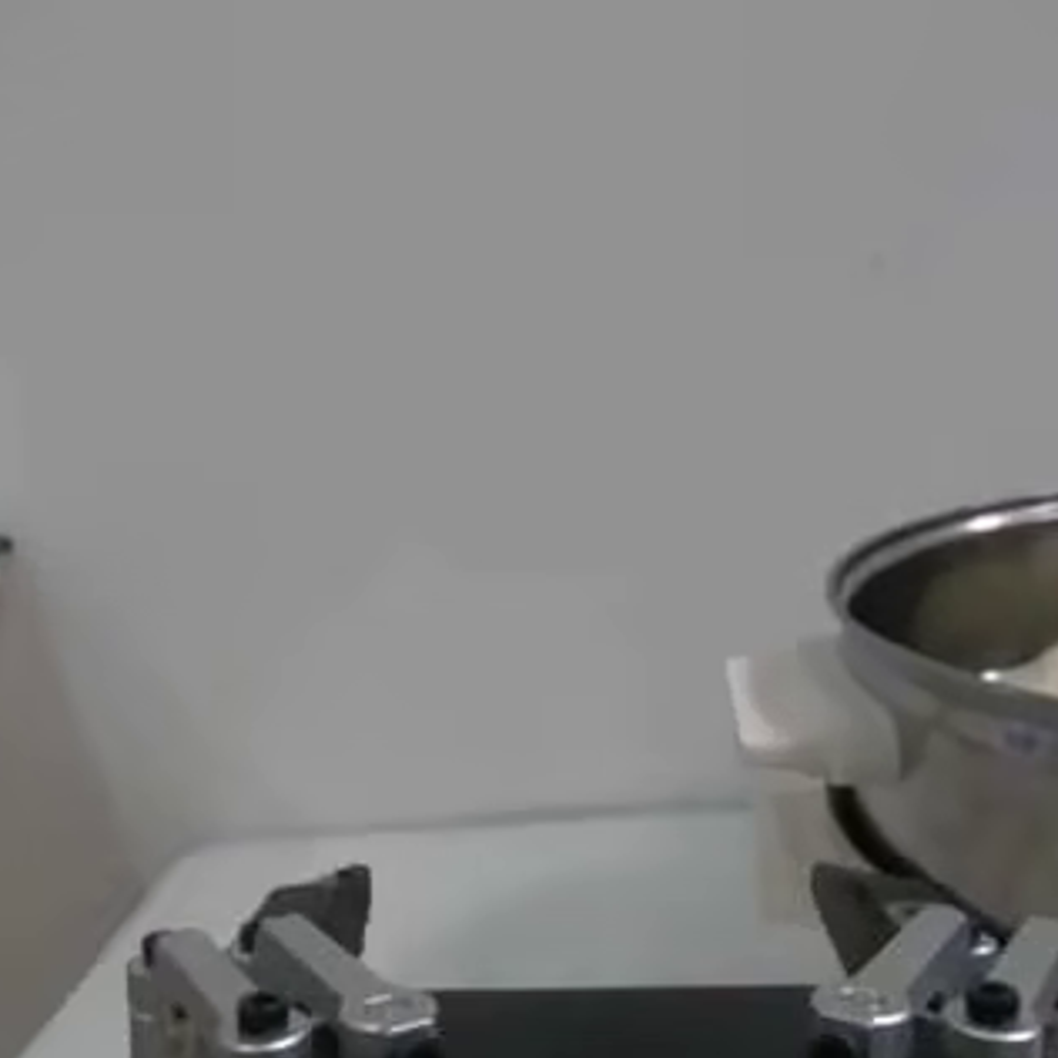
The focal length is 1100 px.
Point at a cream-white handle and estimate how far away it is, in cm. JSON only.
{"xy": [811, 724], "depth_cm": 32.1}
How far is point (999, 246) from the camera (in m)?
0.597
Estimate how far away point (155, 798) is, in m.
0.751
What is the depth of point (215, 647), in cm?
71.7
